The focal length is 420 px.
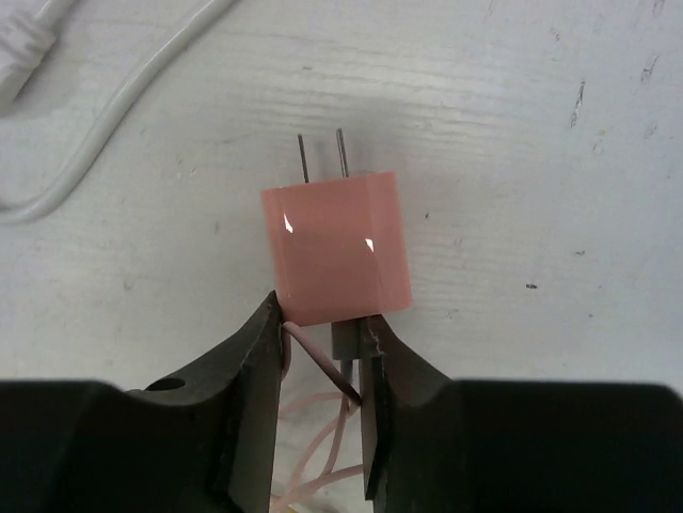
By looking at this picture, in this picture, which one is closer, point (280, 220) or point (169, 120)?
point (280, 220)

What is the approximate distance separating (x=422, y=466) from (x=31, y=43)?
182mm

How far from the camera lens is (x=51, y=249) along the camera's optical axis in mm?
171

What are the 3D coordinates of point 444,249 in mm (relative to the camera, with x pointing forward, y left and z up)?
(165, -41, 5)

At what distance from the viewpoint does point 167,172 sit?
0.526ft

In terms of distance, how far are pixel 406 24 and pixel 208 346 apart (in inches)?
5.83

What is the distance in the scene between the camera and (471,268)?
6.57 inches

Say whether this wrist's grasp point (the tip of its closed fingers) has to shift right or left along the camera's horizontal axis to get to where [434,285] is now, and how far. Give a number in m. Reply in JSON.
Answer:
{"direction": "right", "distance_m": 0.044}

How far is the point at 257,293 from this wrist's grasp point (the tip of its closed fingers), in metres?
0.04

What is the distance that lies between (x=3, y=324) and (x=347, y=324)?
0.16 meters

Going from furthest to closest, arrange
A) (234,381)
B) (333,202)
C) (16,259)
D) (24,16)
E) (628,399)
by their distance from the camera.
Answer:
1. (16,259)
2. (24,16)
3. (333,202)
4. (234,381)
5. (628,399)

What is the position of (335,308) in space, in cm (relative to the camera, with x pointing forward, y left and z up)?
(12.3, 0.2, -1.3)

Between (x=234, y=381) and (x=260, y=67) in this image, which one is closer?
(x=234, y=381)

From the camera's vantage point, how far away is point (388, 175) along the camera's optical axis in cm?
12.1

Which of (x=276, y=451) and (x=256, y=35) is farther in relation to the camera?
(x=276, y=451)

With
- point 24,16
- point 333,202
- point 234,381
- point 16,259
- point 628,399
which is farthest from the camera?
point 16,259

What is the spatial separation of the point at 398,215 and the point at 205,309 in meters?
0.10

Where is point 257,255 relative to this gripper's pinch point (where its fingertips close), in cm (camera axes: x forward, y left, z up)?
(1.9, 2.7, 1.9)

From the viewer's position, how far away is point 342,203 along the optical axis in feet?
0.40

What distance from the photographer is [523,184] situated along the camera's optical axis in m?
0.16

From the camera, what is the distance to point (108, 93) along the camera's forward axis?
153mm

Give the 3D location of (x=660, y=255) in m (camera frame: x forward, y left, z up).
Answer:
(0.163, -0.125, 0.003)

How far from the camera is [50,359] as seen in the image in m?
0.19

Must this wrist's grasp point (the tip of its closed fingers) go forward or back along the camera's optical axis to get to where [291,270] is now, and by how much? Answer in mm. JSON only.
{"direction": "back", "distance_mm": 27}

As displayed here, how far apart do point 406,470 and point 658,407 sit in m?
0.03

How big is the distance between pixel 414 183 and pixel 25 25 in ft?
0.48

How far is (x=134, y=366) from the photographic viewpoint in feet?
0.61
